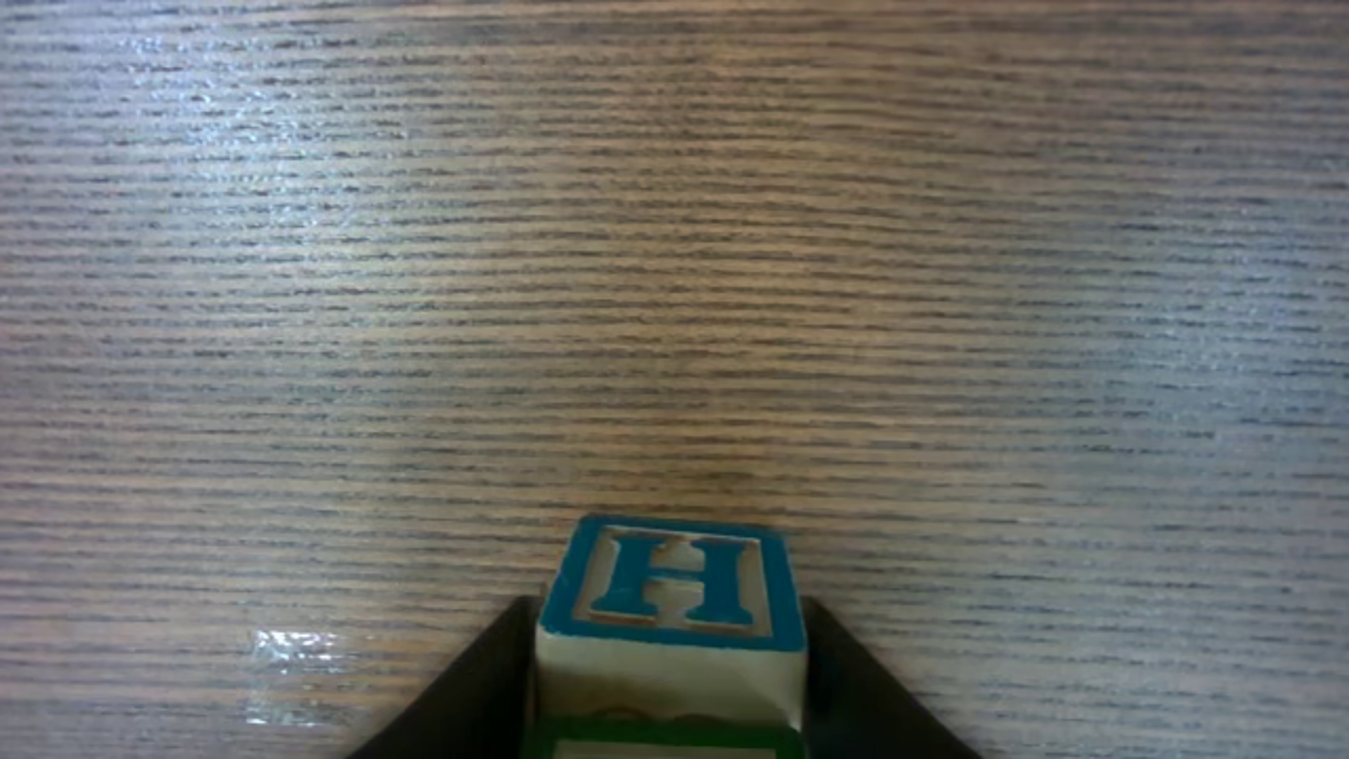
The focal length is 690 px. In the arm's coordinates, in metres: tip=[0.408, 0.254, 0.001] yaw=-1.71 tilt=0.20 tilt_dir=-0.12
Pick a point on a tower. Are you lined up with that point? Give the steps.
Tower: pixel (671, 614)
Where the gripper would land: (666, 629)
Offset right in the image ≈ 0.001 m
Offset up in the image ≈ 0.011 m
Image right, in the arm's axes = (cos(yaw), sin(yaw)) = (cos(-1.71), sin(-1.71)) = (-0.139, -0.990)
Image up, in the arm's axes = (-sin(yaw), cos(yaw)) = (0.990, -0.139)
Move = offset right × image right + offset up × image up = 0.001 × (-0.139, -0.990) + 0.011 × (0.990, -0.139) = (0.011, -0.003) m
Target = tip + move = (0.408, 0.254) + (0.011, -0.003) = (0.419, 0.251) m
Distance to move = √(0.011² + (-0.003)²) = 0.011 m
Lined up (within 0.02 m)? 0.011 < 0.02, so yes
